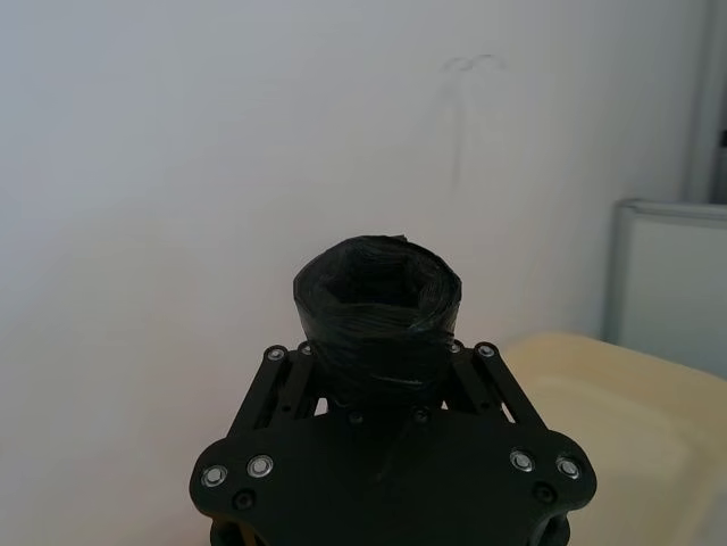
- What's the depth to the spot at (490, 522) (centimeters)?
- 9.0cm, roughly.
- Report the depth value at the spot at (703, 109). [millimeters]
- Its depth is about 751mm.
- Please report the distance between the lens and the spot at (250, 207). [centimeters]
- Its depth is about 35.9cm.
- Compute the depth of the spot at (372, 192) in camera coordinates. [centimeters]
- Roughly 42.7cm.
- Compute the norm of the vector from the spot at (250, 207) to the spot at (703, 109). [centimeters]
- Estimated: 80.8cm.
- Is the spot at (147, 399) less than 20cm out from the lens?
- nope
